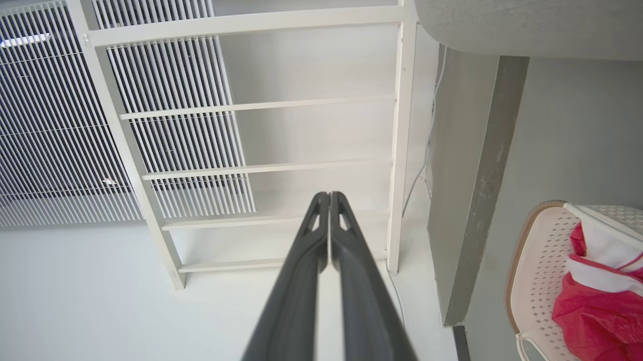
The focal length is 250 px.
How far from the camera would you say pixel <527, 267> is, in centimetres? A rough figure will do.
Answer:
44 cm.
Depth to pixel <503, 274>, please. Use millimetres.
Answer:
Roughly 678 mm.
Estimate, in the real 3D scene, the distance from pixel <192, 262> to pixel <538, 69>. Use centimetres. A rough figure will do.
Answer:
About 126 cm, straight-line.
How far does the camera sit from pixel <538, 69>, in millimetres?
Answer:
It's 512 mm away.
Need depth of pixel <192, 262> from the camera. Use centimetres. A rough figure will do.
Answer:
It's about 100 cm away.
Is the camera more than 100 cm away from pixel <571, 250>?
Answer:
no
